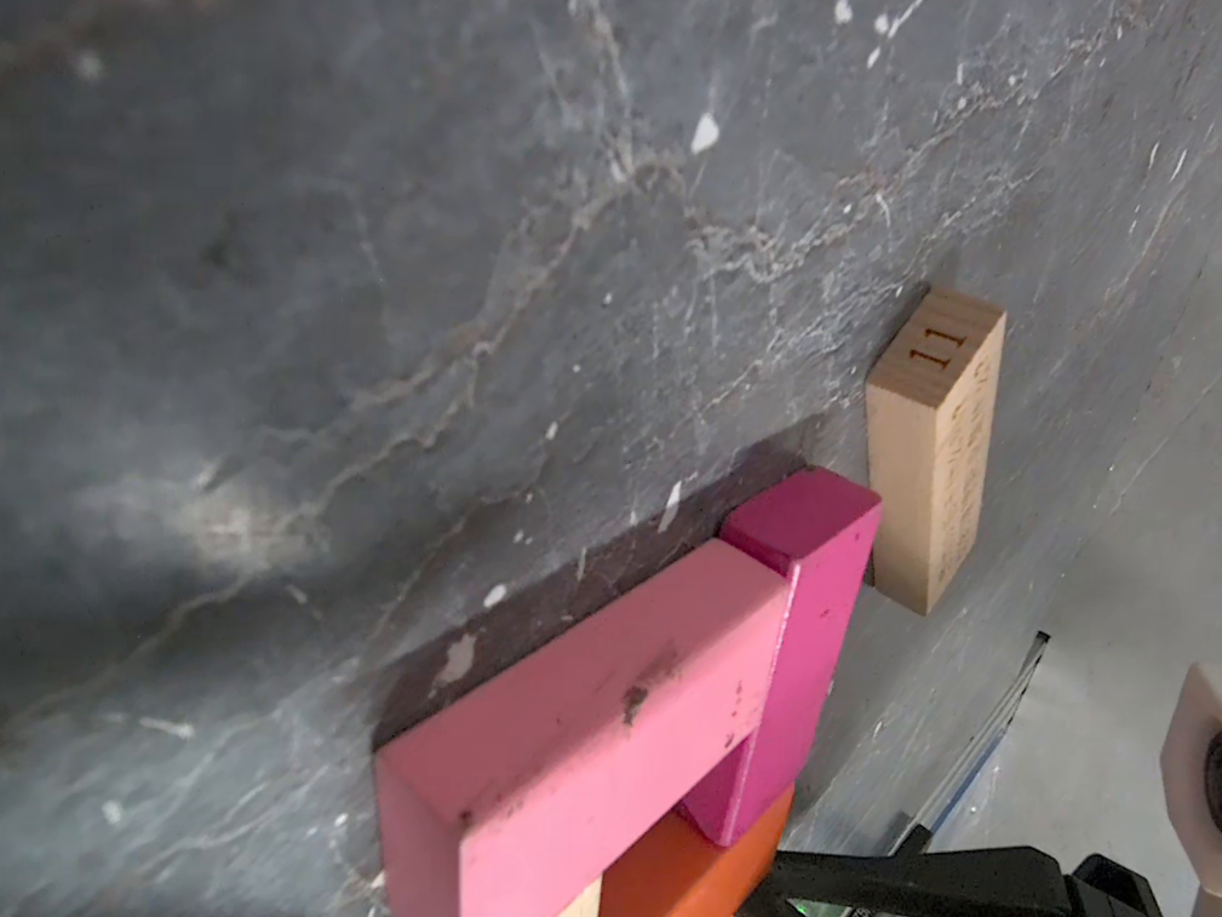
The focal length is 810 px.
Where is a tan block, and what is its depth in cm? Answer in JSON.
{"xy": [931, 388], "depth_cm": 14.0}
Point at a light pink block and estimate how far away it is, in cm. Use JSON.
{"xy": [544, 772], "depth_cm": 8.7}
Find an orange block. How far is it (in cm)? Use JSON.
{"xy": [681, 883], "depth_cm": 14.2}
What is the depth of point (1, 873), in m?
0.061
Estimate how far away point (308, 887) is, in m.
0.088
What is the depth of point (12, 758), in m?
0.058
